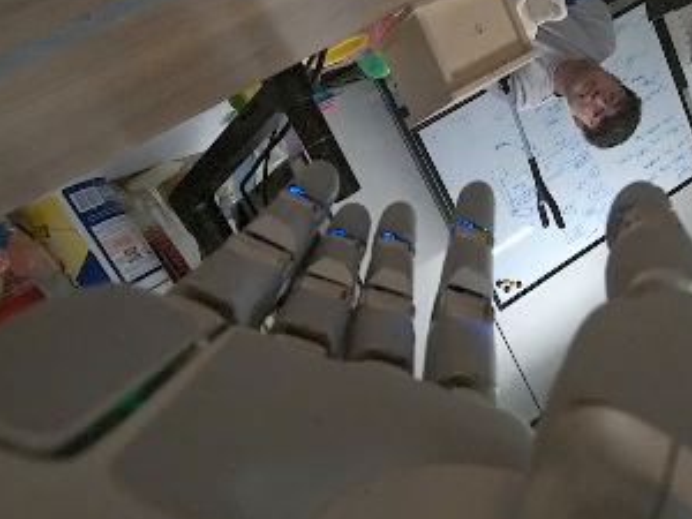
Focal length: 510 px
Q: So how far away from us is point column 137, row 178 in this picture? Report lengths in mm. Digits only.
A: 1046
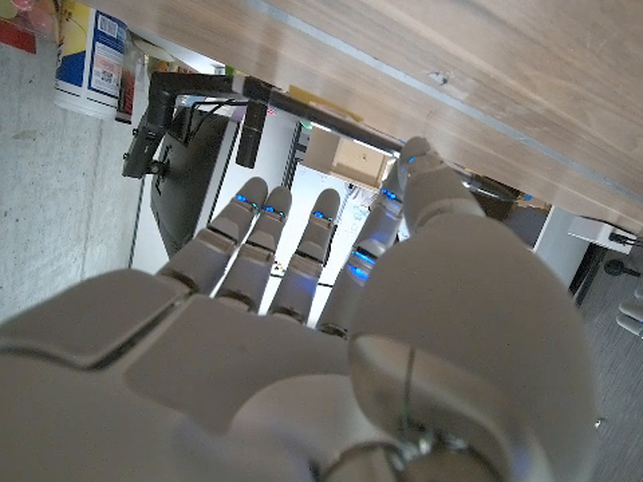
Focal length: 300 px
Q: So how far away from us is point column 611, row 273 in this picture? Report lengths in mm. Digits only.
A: 1594
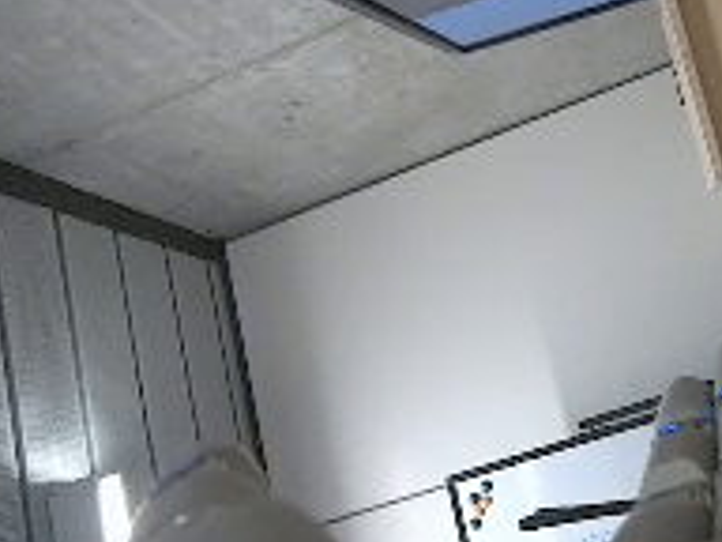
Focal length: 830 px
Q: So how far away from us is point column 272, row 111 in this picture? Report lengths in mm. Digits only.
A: 2112
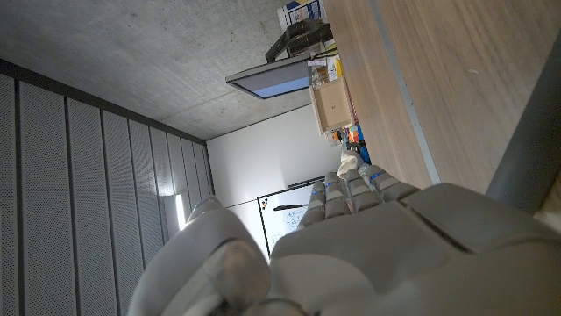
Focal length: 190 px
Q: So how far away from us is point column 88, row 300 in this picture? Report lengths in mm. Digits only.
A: 1078
